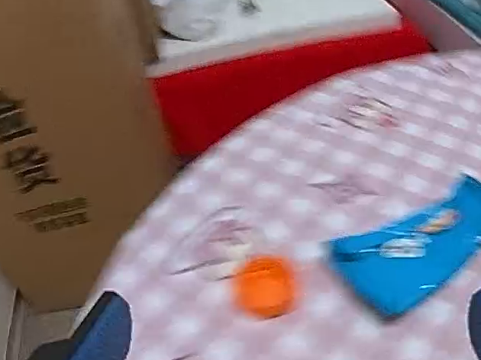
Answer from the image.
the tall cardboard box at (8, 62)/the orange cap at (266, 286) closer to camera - the orange cap
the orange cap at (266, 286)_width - 0.029 m
